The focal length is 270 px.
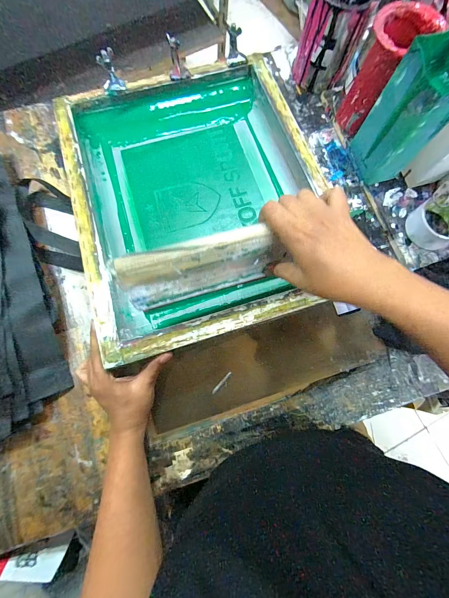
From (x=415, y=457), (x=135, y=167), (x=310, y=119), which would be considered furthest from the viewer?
(x=415, y=457)

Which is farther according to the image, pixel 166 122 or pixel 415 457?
pixel 415 457

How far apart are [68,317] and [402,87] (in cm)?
60.3

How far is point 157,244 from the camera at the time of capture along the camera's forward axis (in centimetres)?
45.0

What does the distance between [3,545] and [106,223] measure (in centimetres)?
49.8

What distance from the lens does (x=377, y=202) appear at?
49.9 centimetres

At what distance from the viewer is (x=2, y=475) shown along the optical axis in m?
0.402

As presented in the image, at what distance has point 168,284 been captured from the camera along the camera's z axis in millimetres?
317

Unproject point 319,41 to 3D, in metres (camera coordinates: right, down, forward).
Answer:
(0.167, -0.454, 0.473)

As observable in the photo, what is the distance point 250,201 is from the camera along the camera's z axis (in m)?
0.466

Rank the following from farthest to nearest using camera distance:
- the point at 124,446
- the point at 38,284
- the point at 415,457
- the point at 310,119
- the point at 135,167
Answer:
the point at 415,457, the point at 310,119, the point at 135,167, the point at 38,284, the point at 124,446

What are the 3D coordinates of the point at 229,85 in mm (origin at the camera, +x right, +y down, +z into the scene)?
(10, -417, 524)

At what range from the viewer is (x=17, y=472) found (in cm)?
40.3

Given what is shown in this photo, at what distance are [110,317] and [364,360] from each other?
0.409 meters

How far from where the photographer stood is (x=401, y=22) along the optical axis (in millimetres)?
407

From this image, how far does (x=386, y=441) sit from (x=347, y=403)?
114.7 cm

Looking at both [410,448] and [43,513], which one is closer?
[43,513]

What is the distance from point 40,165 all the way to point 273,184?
0.447 metres

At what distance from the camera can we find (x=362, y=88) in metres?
0.449

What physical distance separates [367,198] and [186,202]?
1.117 ft

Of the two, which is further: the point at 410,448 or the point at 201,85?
the point at 410,448

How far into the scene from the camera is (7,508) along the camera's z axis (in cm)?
39.4

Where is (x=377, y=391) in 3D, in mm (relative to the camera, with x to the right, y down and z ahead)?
(253, 153, 443)
